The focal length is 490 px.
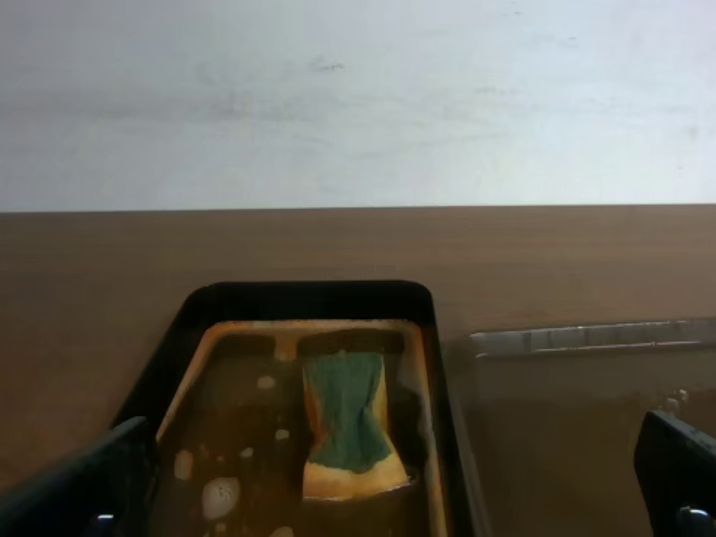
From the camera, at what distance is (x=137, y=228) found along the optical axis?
1.949 ft

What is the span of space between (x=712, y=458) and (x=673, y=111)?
0.631 metres

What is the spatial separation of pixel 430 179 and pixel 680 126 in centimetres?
32.0

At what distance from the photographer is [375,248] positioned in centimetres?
53.1

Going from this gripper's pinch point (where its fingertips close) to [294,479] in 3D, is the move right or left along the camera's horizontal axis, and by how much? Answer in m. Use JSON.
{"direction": "left", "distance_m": 0.043}

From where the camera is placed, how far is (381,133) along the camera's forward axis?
584 millimetres

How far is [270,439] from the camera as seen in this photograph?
30.3 cm

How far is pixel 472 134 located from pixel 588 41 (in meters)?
0.165

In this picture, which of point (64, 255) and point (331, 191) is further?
point (331, 191)

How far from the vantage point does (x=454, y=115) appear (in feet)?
1.874

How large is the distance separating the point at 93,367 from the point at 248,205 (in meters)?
0.304

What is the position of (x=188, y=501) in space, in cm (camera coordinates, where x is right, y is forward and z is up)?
(-9.1, 26.9, -12.6)

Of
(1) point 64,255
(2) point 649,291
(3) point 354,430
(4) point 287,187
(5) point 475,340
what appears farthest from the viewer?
(4) point 287,187

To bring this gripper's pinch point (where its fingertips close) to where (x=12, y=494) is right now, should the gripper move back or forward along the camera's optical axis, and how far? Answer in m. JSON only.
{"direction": "back", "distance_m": 0.030}

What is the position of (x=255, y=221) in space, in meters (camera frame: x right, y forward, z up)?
(-0.123, 0.603, 0.057)

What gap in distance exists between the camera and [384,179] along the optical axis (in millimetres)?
612

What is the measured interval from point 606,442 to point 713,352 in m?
0.148

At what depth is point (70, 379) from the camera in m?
0.369

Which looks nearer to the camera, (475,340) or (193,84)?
(475,340)

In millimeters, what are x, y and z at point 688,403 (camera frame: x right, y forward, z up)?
(228, 312, -93)

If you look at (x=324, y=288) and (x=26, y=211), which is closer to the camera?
(x=324, y=288)

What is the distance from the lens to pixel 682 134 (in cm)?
57.3

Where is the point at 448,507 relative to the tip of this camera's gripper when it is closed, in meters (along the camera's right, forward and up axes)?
(0.041, 0.159, -0.094)

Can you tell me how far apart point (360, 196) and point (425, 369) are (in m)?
0.326

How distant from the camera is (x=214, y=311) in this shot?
0.401 metres

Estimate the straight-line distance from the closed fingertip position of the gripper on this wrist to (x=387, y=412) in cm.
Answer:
22.9

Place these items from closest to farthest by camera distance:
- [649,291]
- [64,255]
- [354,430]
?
[354,430]
[649,291]
[64,255]
